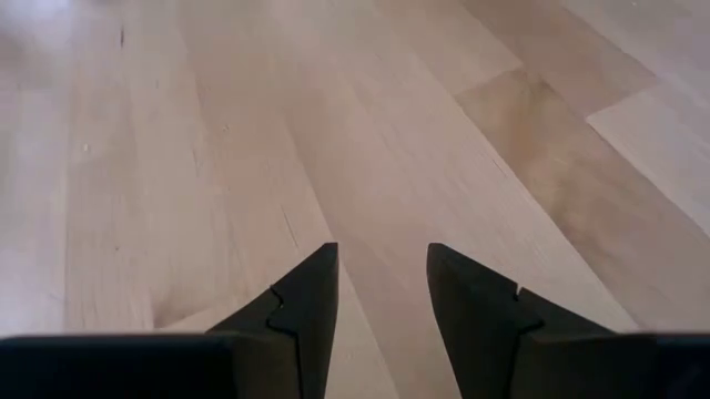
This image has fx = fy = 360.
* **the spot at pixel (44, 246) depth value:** 21 cm.
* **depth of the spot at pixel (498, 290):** 7 cm.
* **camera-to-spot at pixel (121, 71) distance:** 27 cm.
